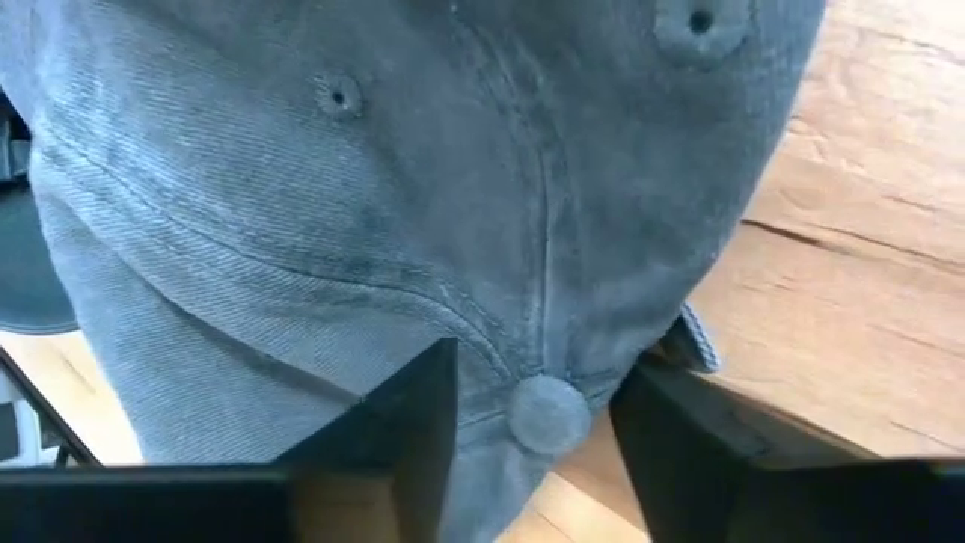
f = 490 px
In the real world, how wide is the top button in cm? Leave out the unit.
1.7
